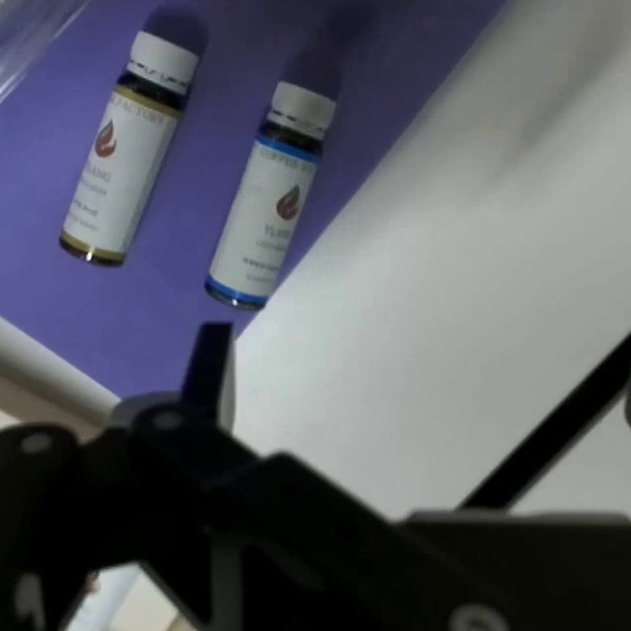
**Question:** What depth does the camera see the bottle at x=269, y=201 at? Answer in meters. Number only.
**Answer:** 0.248

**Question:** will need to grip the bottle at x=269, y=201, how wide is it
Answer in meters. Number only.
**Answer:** 0.022

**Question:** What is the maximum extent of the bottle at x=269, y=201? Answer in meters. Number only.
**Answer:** 0.077

